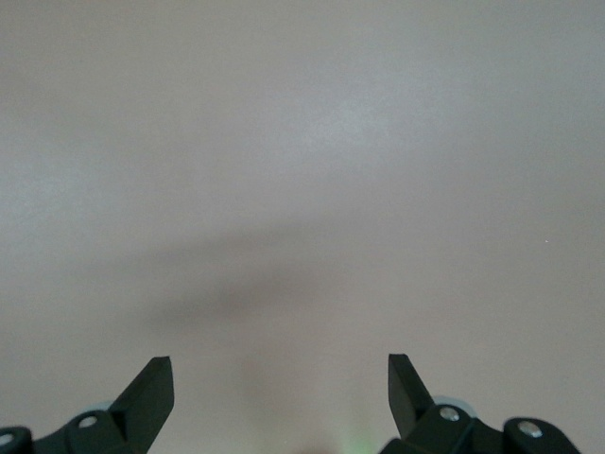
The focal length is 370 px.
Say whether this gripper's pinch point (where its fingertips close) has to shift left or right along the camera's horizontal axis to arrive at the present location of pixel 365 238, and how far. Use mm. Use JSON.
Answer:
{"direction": "right", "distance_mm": 115}

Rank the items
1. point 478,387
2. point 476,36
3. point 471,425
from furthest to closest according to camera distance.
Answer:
point 478,387
point 476,36
point 471,425

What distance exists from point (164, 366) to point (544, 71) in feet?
2.282

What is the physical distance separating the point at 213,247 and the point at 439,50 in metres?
0.494

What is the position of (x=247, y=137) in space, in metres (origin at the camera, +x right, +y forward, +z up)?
(-0.096, 0.608, 0.151)

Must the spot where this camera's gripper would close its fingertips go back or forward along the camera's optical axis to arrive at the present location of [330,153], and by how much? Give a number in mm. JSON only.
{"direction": "forward", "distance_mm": 446}

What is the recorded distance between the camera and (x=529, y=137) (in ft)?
1.966

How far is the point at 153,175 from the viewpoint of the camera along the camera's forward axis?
61.7 centimetres

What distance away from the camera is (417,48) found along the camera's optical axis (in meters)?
0.581

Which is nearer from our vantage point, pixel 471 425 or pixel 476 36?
pixel 471 425

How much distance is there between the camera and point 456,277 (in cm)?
63.7

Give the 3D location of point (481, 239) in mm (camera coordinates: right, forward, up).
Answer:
(304, 626, -19)

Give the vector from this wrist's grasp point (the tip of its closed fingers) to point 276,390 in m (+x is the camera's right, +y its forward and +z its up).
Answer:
(-0.042, 0.513, -0.240)

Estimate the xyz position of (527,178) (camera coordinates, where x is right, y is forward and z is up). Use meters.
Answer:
(0.374, 0.609, 0.084)

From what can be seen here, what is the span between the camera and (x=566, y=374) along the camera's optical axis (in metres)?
0.661

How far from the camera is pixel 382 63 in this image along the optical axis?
1.920 ft

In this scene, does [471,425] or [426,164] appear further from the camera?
[426,164]

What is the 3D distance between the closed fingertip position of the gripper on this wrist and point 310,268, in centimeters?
47.7

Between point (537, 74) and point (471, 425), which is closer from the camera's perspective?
point (471, 425)

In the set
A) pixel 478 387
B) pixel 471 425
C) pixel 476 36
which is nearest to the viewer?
pixel 471 425

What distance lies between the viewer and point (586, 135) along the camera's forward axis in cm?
59.8

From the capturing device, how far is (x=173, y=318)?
65.7 centimetres

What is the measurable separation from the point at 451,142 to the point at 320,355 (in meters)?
0.434

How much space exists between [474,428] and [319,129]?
0.550 metres

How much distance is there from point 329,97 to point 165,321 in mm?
482

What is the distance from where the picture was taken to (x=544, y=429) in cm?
9.3

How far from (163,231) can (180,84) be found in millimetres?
246
